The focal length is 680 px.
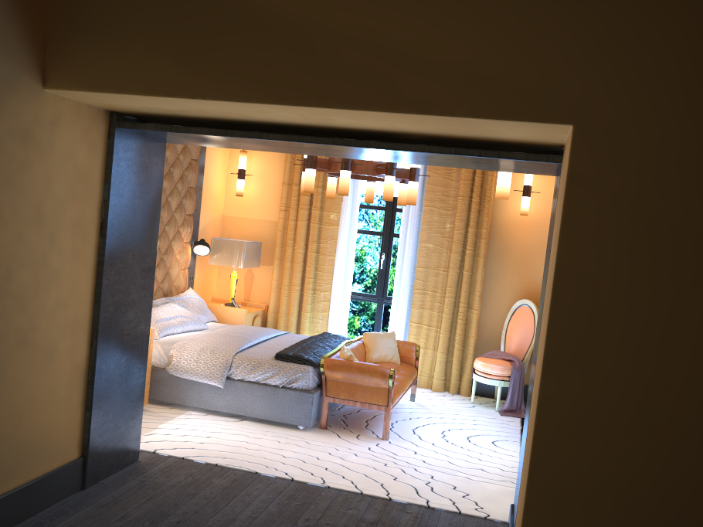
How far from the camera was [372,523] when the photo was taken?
13.0 ft

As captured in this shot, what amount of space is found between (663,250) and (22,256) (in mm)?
2908

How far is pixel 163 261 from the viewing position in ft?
22.7

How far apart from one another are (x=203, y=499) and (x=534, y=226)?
15.8 ft

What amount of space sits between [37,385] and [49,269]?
61 cm

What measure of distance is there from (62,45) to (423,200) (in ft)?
16.0

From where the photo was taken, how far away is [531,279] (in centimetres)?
749

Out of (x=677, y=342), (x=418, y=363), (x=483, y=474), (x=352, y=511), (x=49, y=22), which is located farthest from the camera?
(x=418, y=363)

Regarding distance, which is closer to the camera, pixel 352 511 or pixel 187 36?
pixel 187 36

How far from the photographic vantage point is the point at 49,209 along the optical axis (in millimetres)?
3502

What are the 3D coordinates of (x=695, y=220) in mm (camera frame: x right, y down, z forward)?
(1350, -168, 2680)

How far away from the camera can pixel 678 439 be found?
2.71 metres

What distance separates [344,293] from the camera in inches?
312

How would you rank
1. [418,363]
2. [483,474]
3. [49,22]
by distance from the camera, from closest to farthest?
[49,22] < [483,474] < [418,363]

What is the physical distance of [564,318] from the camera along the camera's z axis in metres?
2.80

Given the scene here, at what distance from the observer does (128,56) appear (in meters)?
3.26

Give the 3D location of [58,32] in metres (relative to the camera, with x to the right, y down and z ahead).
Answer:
(-1.41, -1.11, 3.34)

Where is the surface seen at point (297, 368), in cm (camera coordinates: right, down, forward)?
(-45, 86, 560)

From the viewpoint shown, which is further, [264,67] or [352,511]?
[352,511]

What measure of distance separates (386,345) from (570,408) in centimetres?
404

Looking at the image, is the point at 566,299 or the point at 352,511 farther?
the point at 352,511

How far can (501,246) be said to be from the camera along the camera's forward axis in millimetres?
7552

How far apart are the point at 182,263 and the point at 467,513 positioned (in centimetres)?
428
